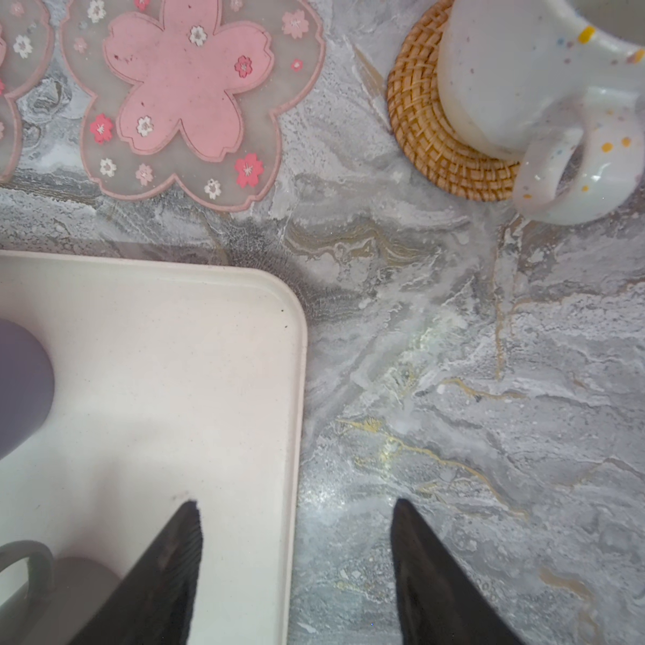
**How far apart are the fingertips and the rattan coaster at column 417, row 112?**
19.6 cm

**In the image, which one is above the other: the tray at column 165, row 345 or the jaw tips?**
the tray at column 165, row 345

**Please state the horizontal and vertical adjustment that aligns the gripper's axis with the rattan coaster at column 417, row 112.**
right by 7.0 cm; up by 9.1 cm

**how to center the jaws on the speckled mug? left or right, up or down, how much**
right by 7.7 cm; up by 10.1 cm

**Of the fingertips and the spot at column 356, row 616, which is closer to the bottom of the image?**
the spot at column 356, row 616

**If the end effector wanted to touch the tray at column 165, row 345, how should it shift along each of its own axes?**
left by 7.3 cm; down by 2.5 cm; forward by 12.4 cm

